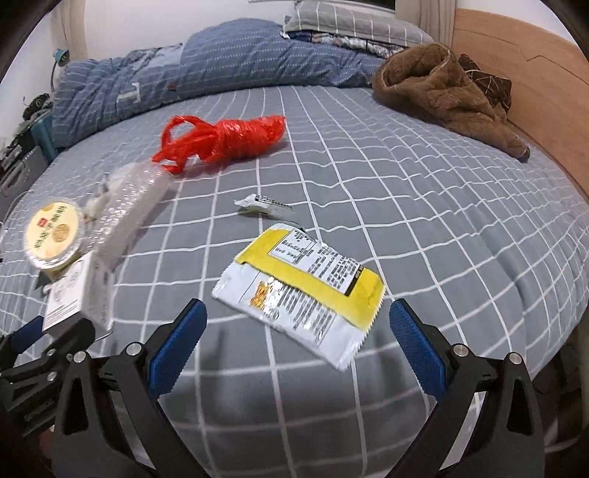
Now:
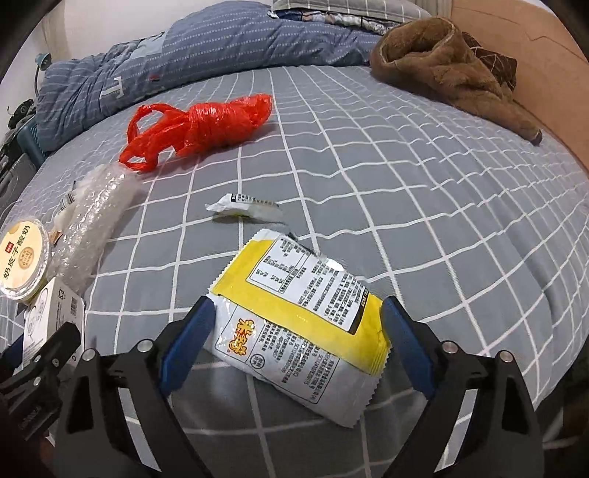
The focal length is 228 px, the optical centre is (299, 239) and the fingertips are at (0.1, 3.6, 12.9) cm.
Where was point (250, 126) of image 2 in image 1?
[267, 142]
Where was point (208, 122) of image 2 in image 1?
[233, 136]
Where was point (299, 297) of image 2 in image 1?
[308, 268]
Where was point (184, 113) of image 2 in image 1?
[212, 127]
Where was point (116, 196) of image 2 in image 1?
[152, 190]
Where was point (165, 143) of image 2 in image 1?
[193, 151]
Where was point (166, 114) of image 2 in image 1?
[197, 126]
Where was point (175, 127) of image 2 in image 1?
[204, 137]
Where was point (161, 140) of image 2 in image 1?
[191, 148]
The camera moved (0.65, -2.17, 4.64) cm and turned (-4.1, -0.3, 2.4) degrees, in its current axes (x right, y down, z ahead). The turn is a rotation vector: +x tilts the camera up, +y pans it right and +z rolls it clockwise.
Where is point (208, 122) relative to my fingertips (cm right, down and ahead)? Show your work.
Match in image 1: (233, 136)
Lens distortion: too large to triangulate
Estimated depth ≈ 19.7 cm
Right of the camera ≈ -9.3 cm
Down from the camera ≈ -12.0 cm
Offset = (right, down, depth) - fingertips = (-9.3, -12.0, 19.7) - (0.1, 3.6, 12.9) = (-9.4, -15.6, 6.8) cm
Would the fingertips close on that exact spot? no
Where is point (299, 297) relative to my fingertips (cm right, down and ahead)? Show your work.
Match in image 1: (308, 268)
Lens distortion: small
Corrected for the turn = (308, 268) rotated by (4.1, 0.3, -2.4) degrees = (310, 251)
Shift in y = 251 - 297 = -46 px
Pixels from centre = 251 - 239 = 12 px
Depth = (focal length × move down - pixels from centre × move ahead) / shift = (228 × (-2.17) - 12 × 4.64) / (-46) = (-494.76 - 55.68) / (-46) = -550.44 / (-46) = 12.0 cm
Right of the camera = (x - centre x) × depth / focal length = (299 - 299) × 12.0 / 228 = 0.0 cm
Down from the camera = (y - centre y) × depth / focal length = (297 - 239) × 12.0 / 228 = 3.1 cm
Offset = (right, down, depth) - fingertips = (0.0, 3.1, 12.0) - (0.1, 3.6, 12.9) = (-0.1, -0.5, -0.9) cm
Would the fingertips close on that exact spot? yes
